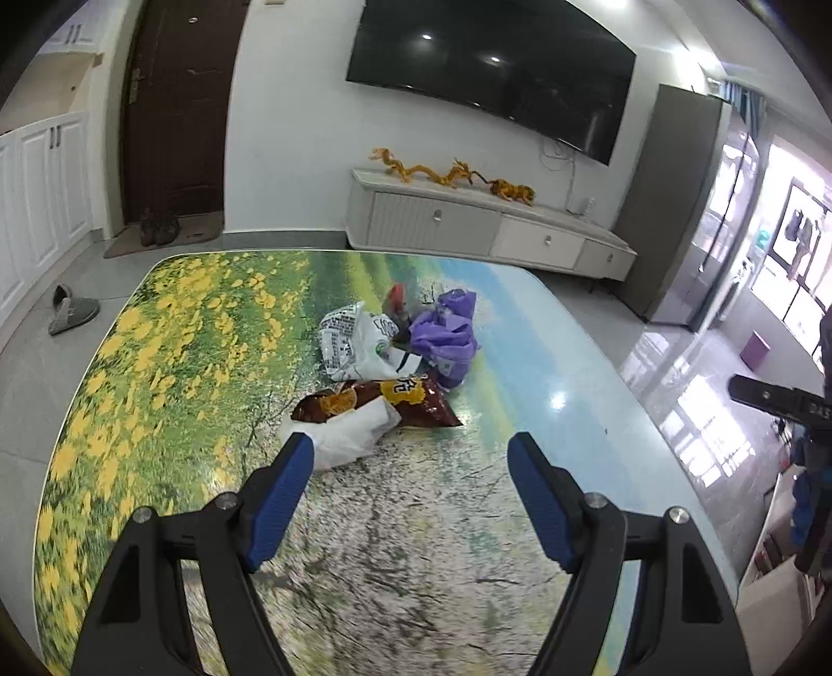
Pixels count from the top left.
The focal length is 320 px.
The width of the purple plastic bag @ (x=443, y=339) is 4.8 centimeters.
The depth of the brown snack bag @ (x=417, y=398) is 20.9 centimeters.
